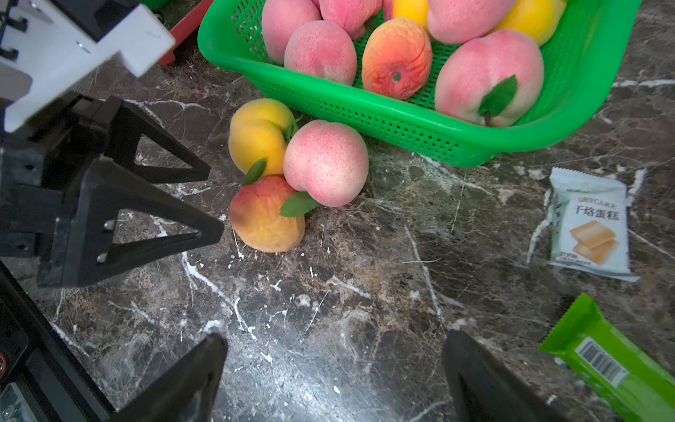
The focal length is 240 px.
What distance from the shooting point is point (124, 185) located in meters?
0.124

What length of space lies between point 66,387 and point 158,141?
0.991 ft

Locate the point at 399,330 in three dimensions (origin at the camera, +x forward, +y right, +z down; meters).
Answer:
(0.214, 0.058, 0.102)

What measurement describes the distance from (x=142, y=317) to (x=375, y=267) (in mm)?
283

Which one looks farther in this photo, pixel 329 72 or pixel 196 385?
pixel 329 72

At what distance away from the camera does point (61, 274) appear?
12.3 centimetres

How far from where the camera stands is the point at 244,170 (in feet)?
0.834

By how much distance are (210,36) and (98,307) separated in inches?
13.51

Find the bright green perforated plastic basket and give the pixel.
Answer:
(402, 121)

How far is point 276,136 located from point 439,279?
0.203m

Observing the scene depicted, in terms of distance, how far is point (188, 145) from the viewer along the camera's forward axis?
1.166ft

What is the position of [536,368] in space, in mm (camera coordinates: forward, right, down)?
(184, 156, 116)

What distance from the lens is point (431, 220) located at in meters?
0.238

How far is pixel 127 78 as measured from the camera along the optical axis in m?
0.453

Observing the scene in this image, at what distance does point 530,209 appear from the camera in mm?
220

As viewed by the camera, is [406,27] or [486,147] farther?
[406,27]

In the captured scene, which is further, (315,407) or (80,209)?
(315,407)

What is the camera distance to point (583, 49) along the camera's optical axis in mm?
163
